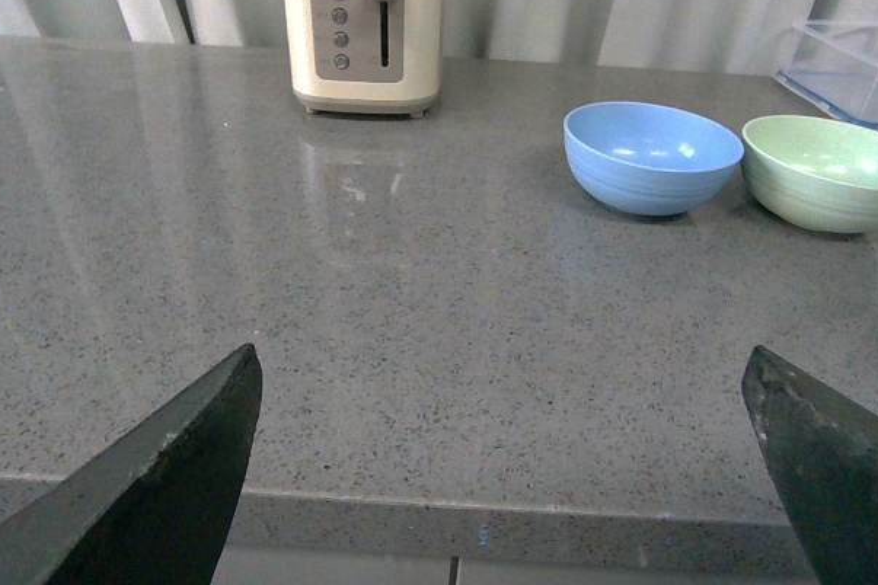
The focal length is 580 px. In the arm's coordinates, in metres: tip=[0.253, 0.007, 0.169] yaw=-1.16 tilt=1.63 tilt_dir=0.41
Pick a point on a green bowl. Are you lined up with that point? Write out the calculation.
Green bowl: pixel (829, 191)
Where the gripper would land, going straight down: below the image
Error right in the image: about 0.253 m
Error up in the image: about 0.279 m
Image right, in the arm's axes = (cos(yaw), sin(yaw)) = (cos(-1.16), sin(-1.16)) = (0.399, -0.917)
Image up, in the arm's axes = (-sin(yaw), cos(yaw)) = (0.917, 0.399)
Move = error right * image right + error up * image up = 0.253 * (0.399, -0.917) + 0.279 * (0.917, 0.399) = (0.357, -0.121) m
New position = tip + move = (0.253, 0.007) + (0.357, -0.121) = (0.610, -0.114) m
Distance to move = sqrt(0.357^2 + (-0.121)^2) = 0.377 m
Lined up (within 0.02 m)? 0.377 >= 0.02, so no
